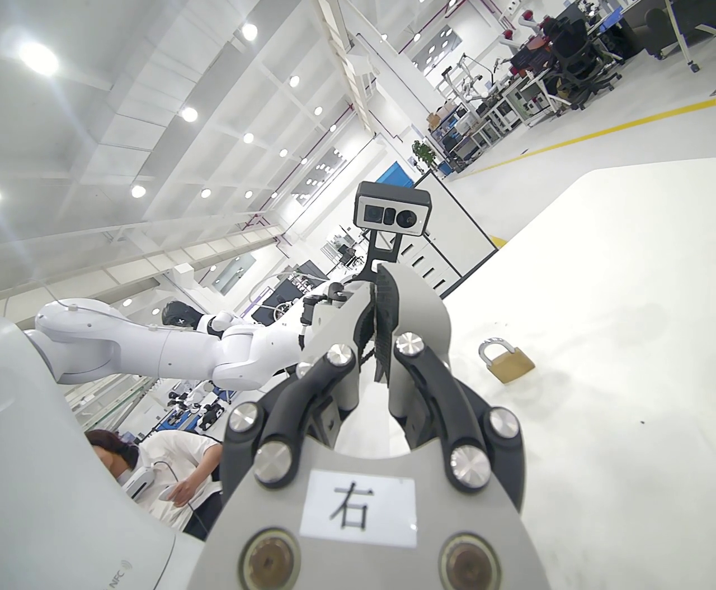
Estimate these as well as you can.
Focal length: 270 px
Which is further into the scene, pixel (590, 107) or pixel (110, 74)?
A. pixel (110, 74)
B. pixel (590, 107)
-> B
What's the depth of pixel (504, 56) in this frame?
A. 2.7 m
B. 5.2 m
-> B
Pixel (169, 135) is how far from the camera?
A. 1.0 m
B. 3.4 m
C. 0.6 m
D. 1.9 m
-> B
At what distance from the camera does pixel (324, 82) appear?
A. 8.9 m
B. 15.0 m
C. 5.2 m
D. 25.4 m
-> C
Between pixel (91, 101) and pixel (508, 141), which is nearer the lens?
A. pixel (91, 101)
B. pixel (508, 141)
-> A
